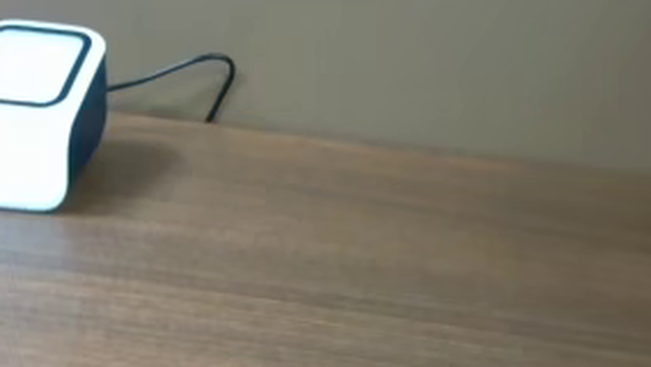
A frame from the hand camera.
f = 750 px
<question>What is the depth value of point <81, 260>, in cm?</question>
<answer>44.3 centimeters.</answer>
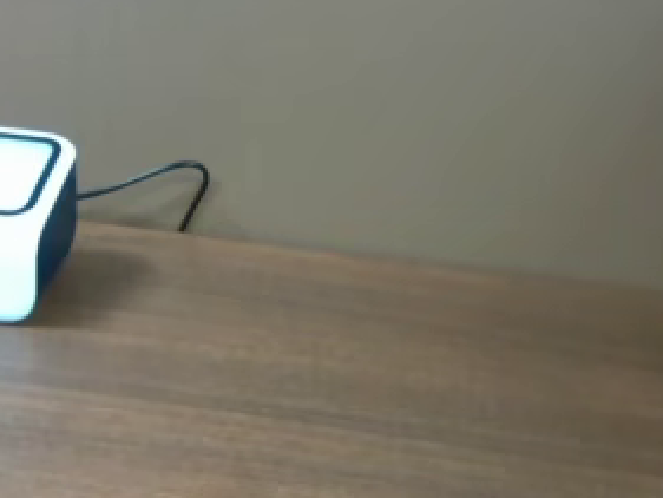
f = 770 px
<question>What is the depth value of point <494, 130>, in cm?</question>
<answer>59.7 centimeters.</answer>
